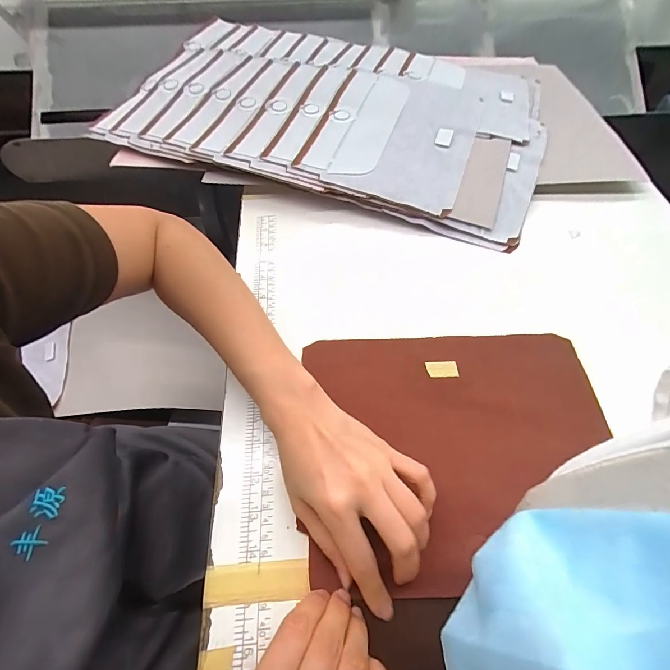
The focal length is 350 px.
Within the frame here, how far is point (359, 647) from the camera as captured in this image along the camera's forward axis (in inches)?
7.56

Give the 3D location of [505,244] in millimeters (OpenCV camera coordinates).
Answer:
(191, -101, 396)

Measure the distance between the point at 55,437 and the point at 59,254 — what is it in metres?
0.12

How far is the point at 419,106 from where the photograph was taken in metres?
0.49

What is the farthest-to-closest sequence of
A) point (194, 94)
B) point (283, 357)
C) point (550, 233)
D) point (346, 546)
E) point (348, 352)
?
point (194, 94), point (550, 233), point (348, 352), point (283, 357), point (346, 546)

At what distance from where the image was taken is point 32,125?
678 millimetres

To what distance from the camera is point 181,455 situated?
1.448 feet

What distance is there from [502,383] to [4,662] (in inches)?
14.21

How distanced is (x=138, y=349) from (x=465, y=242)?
0.56 m

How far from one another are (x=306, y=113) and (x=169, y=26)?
1.373 ft

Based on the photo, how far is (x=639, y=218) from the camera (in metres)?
0.41

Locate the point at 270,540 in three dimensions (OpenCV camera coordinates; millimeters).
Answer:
(-46, 146, 251)

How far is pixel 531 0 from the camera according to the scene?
2.274 ft

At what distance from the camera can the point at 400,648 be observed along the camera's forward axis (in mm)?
224

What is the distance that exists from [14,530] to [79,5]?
97.2 centimetres

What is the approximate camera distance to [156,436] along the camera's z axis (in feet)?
1.48

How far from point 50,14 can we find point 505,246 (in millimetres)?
1035

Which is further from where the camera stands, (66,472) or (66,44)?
(66,44)

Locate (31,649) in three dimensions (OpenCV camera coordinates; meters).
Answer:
(-0.164, 0.171, 0.192)

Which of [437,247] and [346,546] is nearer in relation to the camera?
[346,546]

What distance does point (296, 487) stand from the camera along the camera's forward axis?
0.23 metres

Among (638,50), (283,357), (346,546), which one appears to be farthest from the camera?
(638,50)

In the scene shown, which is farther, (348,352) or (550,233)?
(550,233)
